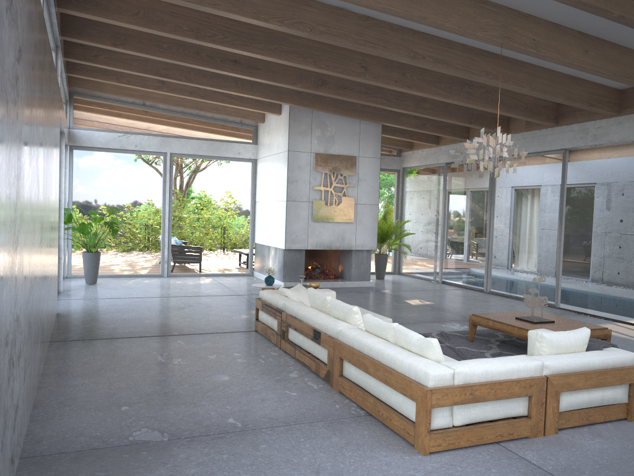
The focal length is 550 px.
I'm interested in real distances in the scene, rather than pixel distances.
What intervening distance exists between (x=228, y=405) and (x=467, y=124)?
24.9 feet

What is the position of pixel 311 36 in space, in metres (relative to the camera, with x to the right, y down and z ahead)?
(-0.07, -2.34, 6.37)

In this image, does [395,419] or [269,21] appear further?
[269,21]

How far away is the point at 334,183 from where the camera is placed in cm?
1101

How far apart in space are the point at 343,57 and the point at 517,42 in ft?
8.42

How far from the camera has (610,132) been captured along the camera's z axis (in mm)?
8450

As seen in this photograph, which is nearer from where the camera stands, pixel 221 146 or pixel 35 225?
pixel 35 225

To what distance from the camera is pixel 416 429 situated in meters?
3.50

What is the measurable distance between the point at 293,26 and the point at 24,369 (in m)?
4.53

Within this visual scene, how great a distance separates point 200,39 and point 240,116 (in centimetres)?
486

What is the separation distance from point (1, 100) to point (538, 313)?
620 cm

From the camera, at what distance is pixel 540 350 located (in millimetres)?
4091

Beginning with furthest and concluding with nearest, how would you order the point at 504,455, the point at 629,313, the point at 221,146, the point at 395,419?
the point at 221,146, the point at 629,313, the point at 395,419, the point at 504,455

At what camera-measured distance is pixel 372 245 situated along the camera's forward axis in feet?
37.6

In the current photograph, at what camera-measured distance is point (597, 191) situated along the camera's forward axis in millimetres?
13637

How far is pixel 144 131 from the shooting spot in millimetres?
11626

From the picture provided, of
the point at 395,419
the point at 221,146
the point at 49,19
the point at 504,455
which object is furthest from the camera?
the point at 221,146

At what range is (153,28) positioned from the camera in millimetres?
6750

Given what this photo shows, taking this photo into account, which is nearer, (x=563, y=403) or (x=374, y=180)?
(x=563, y=403)

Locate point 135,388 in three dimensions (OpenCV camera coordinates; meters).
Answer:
(-1.49, 1.23, 4.50)

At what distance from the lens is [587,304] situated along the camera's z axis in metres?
10.5

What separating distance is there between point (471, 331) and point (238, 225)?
711 centimetres

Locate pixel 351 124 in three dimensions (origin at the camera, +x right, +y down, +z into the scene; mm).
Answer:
(696, -2290, 11128)
